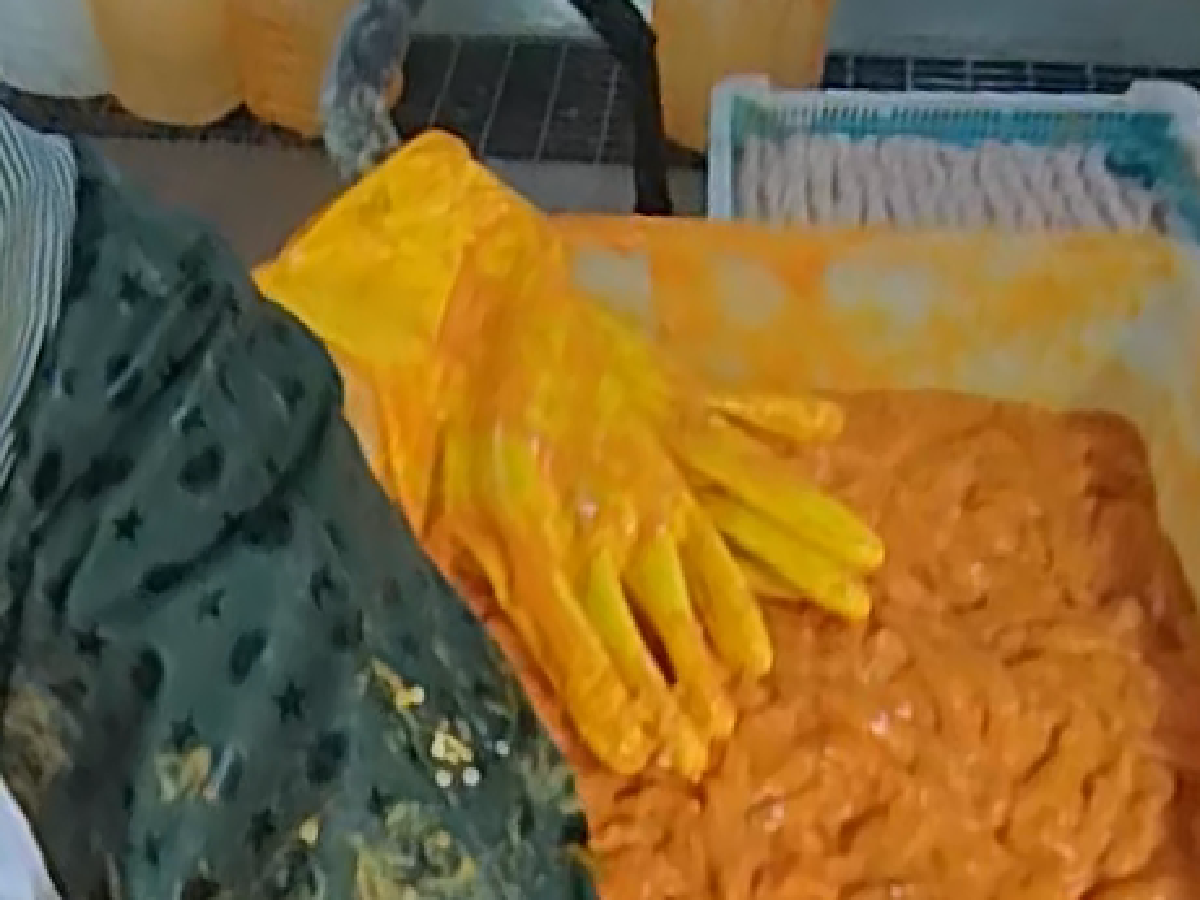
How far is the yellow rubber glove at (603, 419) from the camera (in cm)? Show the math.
Opposite edges: (373, 169), (772, 664)
Actual size ≈ 28.2 cm
Size in pixels = √((772 − 373)² + (664 − 169)²) = 636 px
Focal length ≈ 1600 px
Depth = focal length × actual size / size in pixels = 1600 × 28.2 / 636 = 70.9 cm
